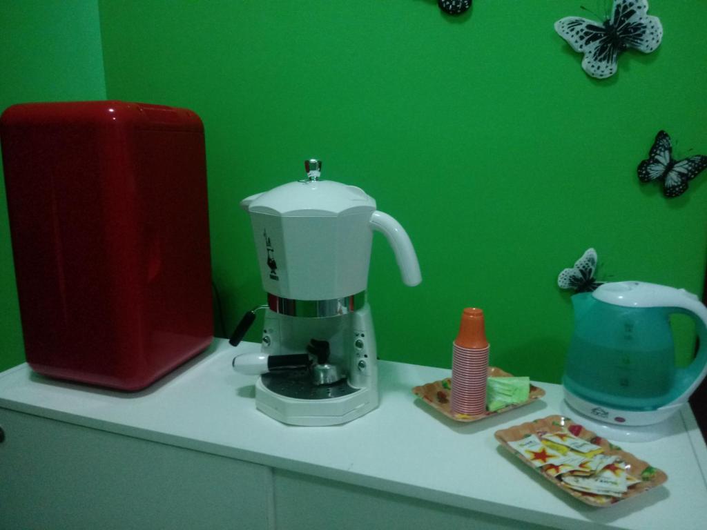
**What's the distance to the stack of paper cup from the camera position in centimeters? No need to be exact.**
about 93 centimetres

**Camera-to-pixel 536,313 range in centimeters? No need to be exact.**
about 111 centimetres

**In this picture, how far from the camera is the machine drip tray @ 304,386 in centimeters? No need to be exact.**
about 99 centimetres

**the depth at the kettle base in centimeters? No need to be exact.**
about 91 centimetres

**What depth would a depth sensor at the camera report for the paper tray @ 585,434 in centimeters? No need to be exact.**
about 91 centimetres

**Find the distance between the green napkin and the camera. (Unit: centimeters) No need to be exact.**
about 100 centimetres

